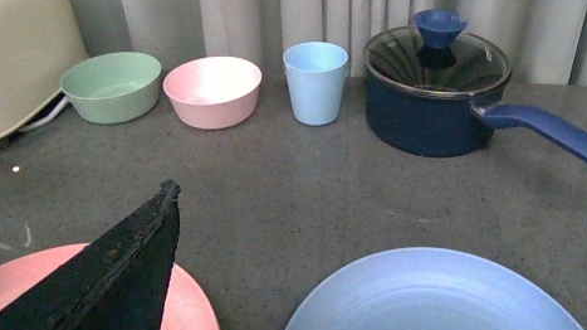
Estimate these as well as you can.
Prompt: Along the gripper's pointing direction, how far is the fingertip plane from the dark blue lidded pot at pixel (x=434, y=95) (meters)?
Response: 0.360 metres

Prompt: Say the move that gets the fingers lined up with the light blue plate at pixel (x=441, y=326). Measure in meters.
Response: 0.067 metres right, 0.267 metres down

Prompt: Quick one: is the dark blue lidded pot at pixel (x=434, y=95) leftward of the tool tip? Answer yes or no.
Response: no

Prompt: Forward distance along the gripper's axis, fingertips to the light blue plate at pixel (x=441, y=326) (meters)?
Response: 0.159 metres

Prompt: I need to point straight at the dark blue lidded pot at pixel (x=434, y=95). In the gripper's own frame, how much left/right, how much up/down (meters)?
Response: 0.085 metres right, 0.185 metres down

